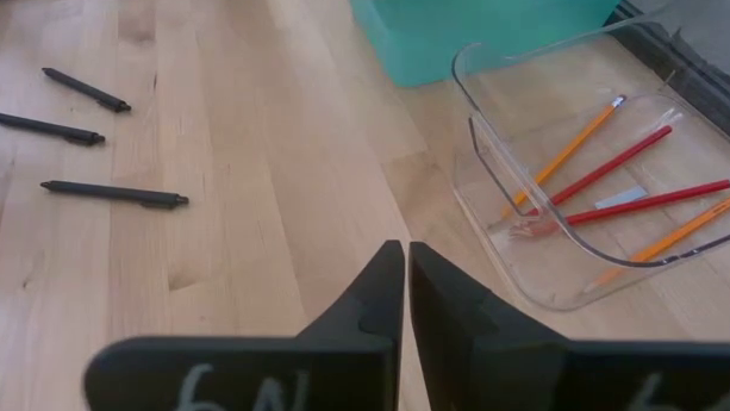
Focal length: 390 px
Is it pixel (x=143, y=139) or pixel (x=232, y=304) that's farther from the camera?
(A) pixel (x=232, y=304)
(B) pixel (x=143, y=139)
B
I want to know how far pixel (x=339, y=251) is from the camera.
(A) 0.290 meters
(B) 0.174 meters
A
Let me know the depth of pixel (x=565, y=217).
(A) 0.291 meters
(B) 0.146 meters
A
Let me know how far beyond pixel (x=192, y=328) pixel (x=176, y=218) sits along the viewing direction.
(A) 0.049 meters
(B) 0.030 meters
A
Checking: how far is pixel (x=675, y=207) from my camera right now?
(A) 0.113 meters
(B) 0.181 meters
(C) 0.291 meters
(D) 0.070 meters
C
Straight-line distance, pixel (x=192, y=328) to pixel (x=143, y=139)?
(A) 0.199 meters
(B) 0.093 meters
A
